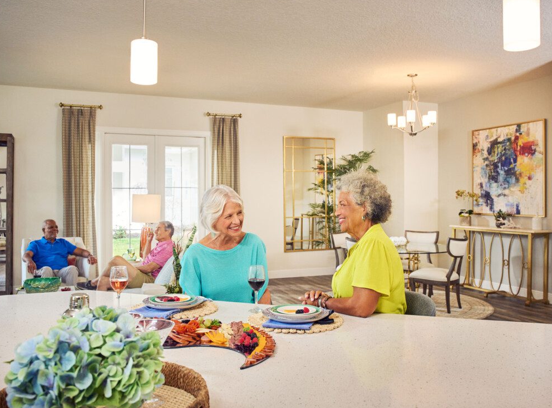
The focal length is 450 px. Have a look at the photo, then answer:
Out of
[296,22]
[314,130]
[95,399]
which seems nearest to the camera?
[95,399]

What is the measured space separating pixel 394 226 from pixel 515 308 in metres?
2.44

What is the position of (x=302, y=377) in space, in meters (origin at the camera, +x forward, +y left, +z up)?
(1.15, -0.07, -0.44)

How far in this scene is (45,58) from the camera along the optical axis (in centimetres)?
493

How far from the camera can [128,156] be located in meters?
6.71

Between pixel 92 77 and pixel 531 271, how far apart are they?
19.6 feet

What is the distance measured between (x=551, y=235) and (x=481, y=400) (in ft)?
17.9

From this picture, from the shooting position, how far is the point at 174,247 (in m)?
3.46

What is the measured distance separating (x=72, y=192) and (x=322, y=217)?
395 centimetres

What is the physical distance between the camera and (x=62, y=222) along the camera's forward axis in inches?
248

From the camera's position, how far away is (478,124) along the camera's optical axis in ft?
21.5

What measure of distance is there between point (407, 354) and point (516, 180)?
5.50 metres

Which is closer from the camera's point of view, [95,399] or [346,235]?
[95,399]

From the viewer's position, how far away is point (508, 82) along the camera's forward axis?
19.5ft

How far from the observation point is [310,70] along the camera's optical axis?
213 inches

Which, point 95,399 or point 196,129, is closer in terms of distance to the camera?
point 95,399

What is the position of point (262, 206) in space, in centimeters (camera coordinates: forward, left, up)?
(746, 21, -4)

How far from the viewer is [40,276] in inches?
192

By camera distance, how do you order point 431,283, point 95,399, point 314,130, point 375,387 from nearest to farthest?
point 95,399 < point 375,387 < point 431,283 < point 314,130

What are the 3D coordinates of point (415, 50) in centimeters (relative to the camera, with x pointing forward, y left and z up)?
(467, -144, 158)

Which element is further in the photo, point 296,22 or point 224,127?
point 224,127

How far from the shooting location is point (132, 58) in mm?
2266

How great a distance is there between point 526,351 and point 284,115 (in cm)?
654
